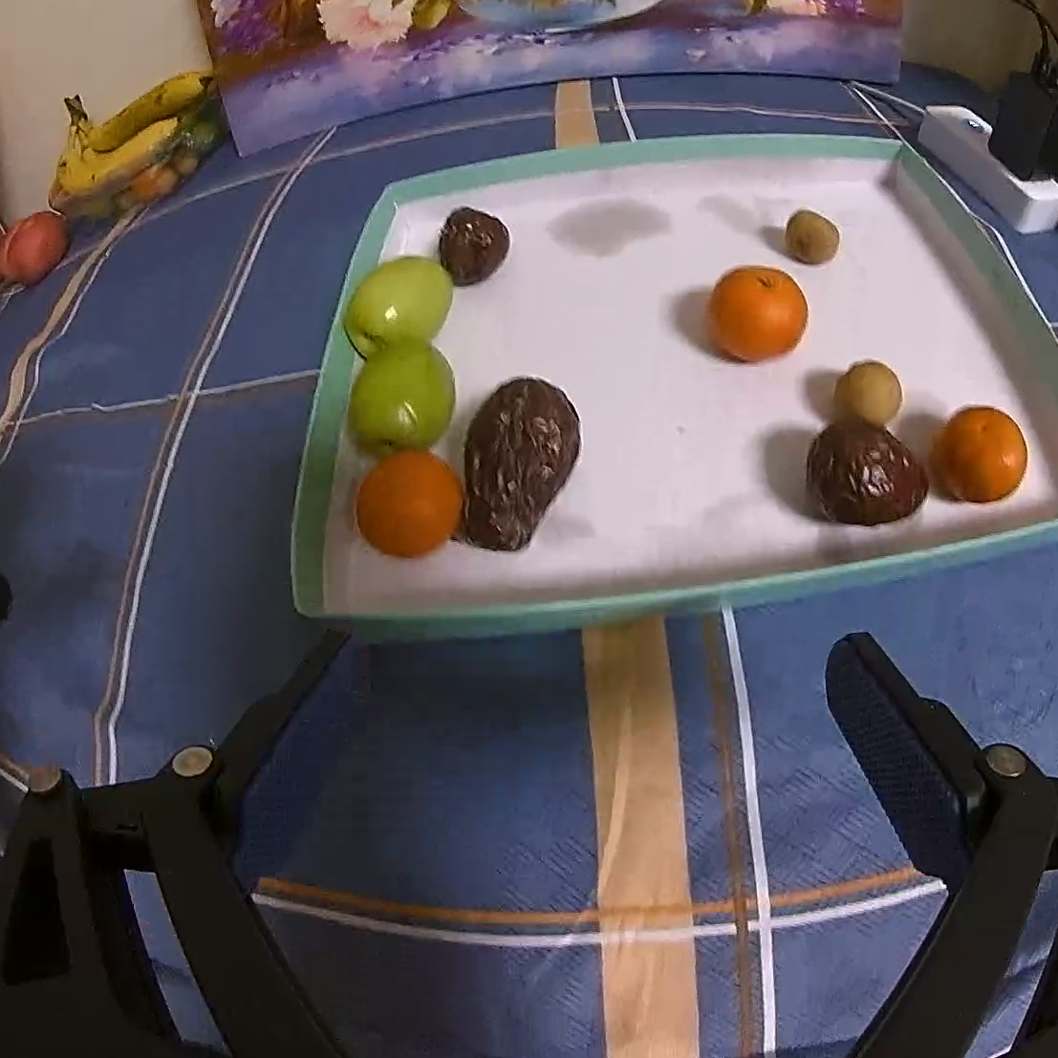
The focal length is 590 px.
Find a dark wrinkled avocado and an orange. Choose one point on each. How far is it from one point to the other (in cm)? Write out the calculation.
Dark wrinkled avocado: pixel (518, 476), depth ≈ 17.6 cm
Orange: pixel (408, 503), depth ≈ 17.1 cm
Offset across the image ≈ 3.4 cm
Depth offset = 17.6 − 17.1 = 0.5 cm
Distance = √(offset across the image² + depth offset²) = √(3.4² + 0.5²) = 3.4 cm
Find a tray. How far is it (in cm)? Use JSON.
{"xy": [502, 617], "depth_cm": 15.2}
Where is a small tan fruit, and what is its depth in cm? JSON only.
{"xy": [867, 393], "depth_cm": 18.6}
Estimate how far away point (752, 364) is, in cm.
22.0
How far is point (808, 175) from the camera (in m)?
0.278
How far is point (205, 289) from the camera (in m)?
0.291
